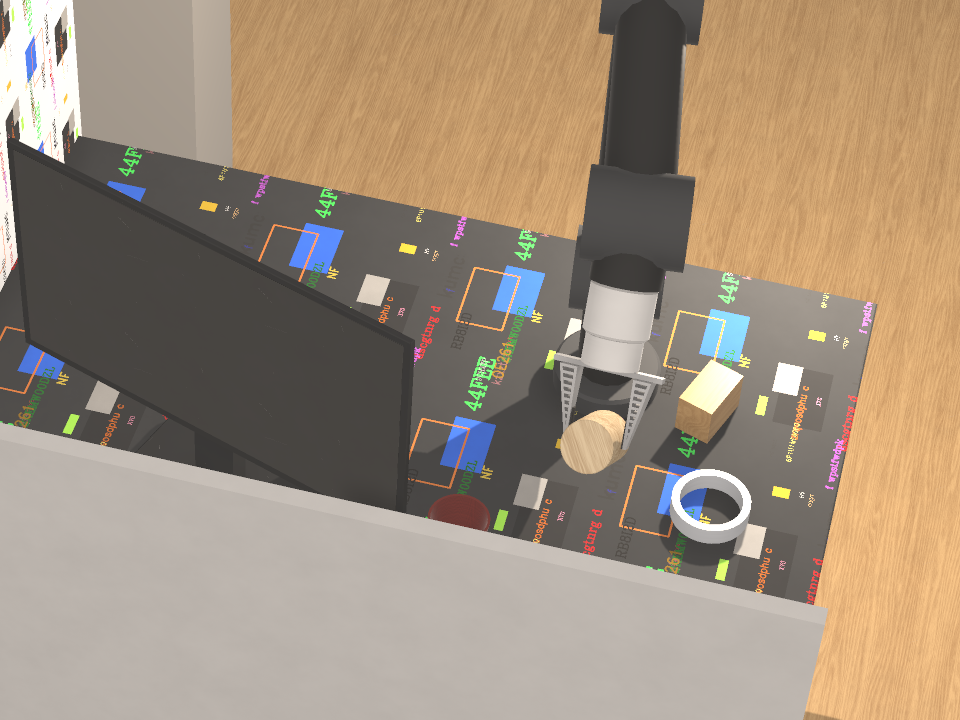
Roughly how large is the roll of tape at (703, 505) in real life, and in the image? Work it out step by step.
Actual span: about 9.3 cm
Opposite edges: (671, 500), (749, 513)
Apparent span = sqrt((749 - 671)^2 + (513 - 500)^2) = 79 px
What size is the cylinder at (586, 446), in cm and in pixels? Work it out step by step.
Actual span: about 7.7 cm
Opposite edges: (564, 460), (624, 424)
Apparent span = sqrt((624 - 564)^2 + (460 - 424)^2) = 70 px
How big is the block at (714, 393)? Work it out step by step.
Actual span: about 9.6 cm
Opposite edges: (684, 431), (733, 371)
Apparent span = sqrt((733 - 684)^2 + (431 - 371)^2) = 77 px
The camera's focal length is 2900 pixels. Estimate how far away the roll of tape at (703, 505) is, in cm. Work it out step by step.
Depth = focal length * actual span / apparent span = 2900 * 9.3 / 79 = 341.4 cm
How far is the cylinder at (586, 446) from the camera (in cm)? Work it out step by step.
Depth = focal length * actual span / apparent span = 2900 * 7.7 / 70 = 319.0 cm
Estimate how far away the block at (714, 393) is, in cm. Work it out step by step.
Depth = focal length * actual span / apparent span = 2900 * 9.6 / 77 = 361.6 cm
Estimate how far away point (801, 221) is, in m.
4.755
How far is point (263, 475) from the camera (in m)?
3.463
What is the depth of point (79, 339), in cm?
338.8
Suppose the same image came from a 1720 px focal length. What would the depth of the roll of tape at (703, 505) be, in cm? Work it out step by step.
Depth = focal length * actual span / apparent span = 1720 * 9.3 / 79 = 202.5 cm
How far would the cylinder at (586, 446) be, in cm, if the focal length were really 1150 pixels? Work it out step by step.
Depth = focal length * actual span / apparent span = 1150 * 7.7 / 70 = 126.5 cm
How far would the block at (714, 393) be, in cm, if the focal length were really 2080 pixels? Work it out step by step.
Depth = focal length * actual span / apparent span = 2080 * 9.6 / 77 = 259.3 cm
